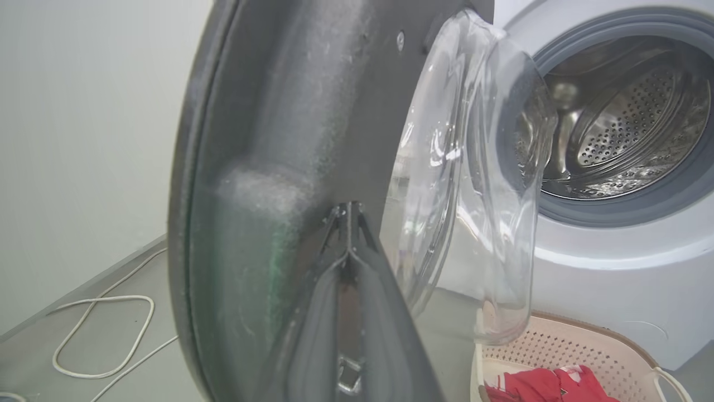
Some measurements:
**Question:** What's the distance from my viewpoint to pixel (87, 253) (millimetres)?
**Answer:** ~736 millimetres

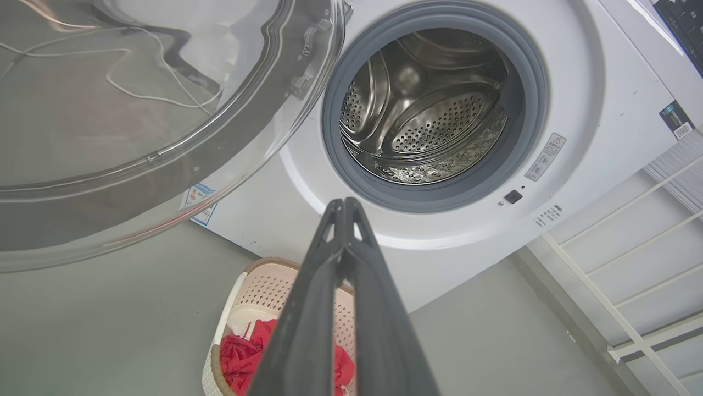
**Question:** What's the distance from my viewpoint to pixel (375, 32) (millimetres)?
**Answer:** ~367 millimetres

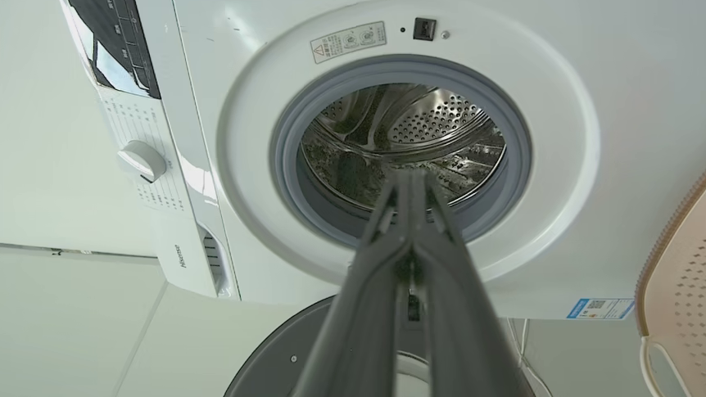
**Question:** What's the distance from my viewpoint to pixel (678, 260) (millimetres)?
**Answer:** ~479 millimetres

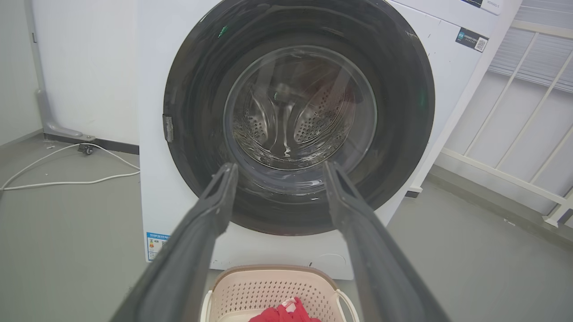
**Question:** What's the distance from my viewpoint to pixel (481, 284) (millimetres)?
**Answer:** ~808 millimetres

